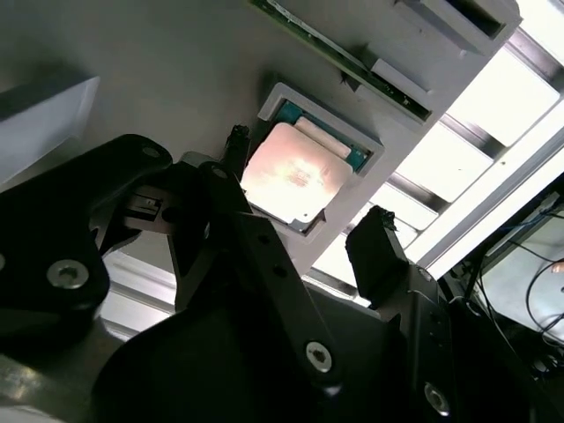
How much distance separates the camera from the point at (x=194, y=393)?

5.6 centimetres

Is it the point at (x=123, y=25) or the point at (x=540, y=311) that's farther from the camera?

the point at (x=540, y=311)

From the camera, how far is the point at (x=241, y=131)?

15.0 centimetres

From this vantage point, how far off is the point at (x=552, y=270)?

117.2 centimetres

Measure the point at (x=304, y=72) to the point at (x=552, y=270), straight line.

139.4 centimetres

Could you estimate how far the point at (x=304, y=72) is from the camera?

15.1 centimetres

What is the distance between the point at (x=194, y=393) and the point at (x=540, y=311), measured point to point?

162.1 centimetres

